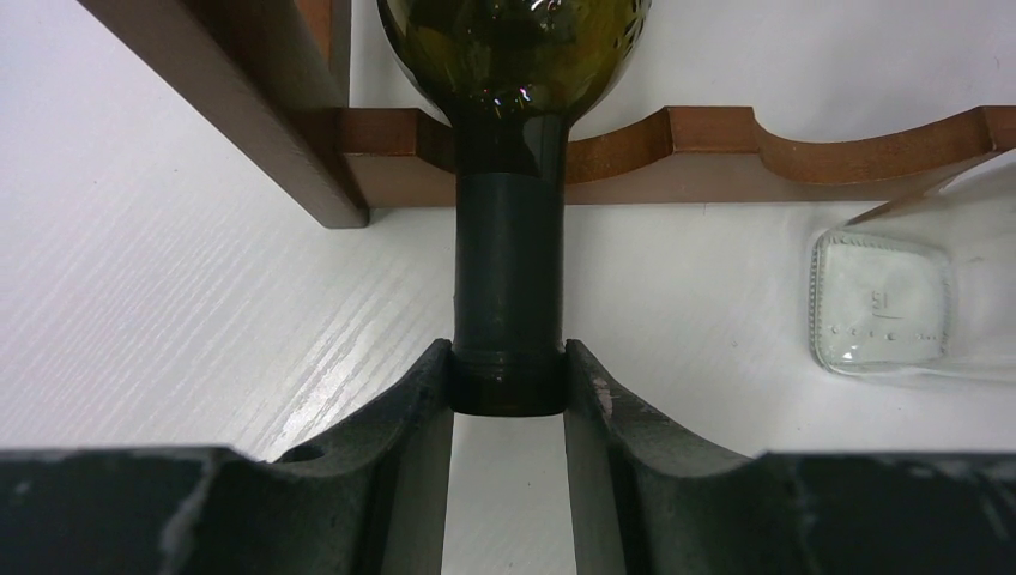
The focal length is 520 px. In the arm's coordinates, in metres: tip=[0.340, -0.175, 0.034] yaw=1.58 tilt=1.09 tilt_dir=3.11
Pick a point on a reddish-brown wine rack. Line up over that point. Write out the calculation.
Reddish-brown wine rack: pixel (732, 144)
Spot straight below the gripper: (509, 353)
Error right in the picture ≈ 0.063 m
Error up in the picture ≈ 0.057 m
Picture right, in the arm's axes = (cos(yaw), sin(yaw)) = (cos(1.58), sin(1.58)) = (-0.009, 1.000)
Picture up, in the arm's axes = (-sin(yaw), cos(yaw)) = (-1.000, -0.009)
Move = error right × picture right + error up × picture up = 0.063 × (-0.009, 1.000) + 0.057 × (-1.000, -0.009) = (-0.058, 0.062) m
Goal = tip + move = (0.340, -0.175) + (-0.058, 0.062) = (0.282, -0.113) m
Length of the move = √((-0.058)² + 0.062²) = 0.085 m
Lined up before the move (within 0.02 m)? 0.085 ≥ 0.02, so no
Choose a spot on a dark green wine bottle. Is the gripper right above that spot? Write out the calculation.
Dark green wine bottle: pixel (508, 72)
Spot straight below the gripper: (509, 353)
Error right in the picture ≈ -0.002 m
Error up in the picture ≈ 0.062 m
Picture right, in the arm's axes = (cos(yaw), sin(yaw)) = (cos(1.58), sin(1.58)) = (-0.009, 1.000)
Picture up, in the arm's axes = (-sin(yaw), cos(yaw)) = (-1.000, -0.009)
Move = error right × picture right + error up × picture up = -0.002 × (-0.009, 1.000) + 0.062 × (-1.000, -0.009) = (-0.062, -0.003) m
Goal = tip + move = (0.340, -0.175) + (-0.062, -0.003) = (0.278, -0.178) m
Length of the move = √((-0.062)² + (-0.003)²) = 0.062 m
Lined up (within 0.02 m)? 0.062 ≥ 0.02, so no
